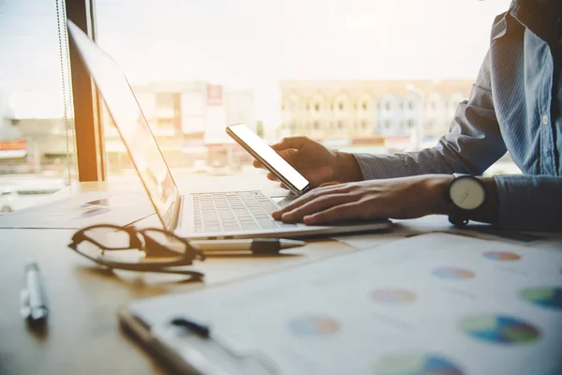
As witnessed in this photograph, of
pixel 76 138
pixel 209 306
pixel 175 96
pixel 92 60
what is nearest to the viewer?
pixel 209 306

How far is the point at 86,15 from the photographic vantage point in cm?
151

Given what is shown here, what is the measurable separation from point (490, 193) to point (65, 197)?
3.24 ft

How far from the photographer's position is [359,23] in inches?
103

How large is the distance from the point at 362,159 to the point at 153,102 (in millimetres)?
1939

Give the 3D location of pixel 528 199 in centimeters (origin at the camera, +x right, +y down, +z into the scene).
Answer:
(37, 2, 58)

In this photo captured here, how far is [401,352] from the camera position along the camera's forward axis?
23 centimetres

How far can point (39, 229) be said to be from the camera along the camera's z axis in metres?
0.66

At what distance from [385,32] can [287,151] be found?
7.18 feet

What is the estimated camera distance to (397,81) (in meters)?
3.65

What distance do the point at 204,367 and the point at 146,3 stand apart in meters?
2.13

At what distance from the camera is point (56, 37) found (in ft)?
4.96

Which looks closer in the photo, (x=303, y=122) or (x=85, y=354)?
(x=85, y=354)

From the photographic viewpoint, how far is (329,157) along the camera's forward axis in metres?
1.04

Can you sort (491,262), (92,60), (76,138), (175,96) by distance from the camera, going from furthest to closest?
(175,96)
(76,138)
(92,60)
(491,262)

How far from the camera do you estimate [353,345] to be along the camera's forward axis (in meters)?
0.23

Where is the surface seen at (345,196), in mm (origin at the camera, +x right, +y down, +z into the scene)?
(102, 14, 608)

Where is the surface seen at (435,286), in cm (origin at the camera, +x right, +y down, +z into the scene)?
(13, 9, 33)

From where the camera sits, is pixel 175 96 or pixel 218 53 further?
pixel 175 96

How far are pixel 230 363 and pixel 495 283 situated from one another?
249 mm

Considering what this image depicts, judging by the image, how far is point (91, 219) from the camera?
2.41 feet

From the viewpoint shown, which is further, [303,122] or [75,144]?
[303,122]

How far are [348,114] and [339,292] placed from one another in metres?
5.35
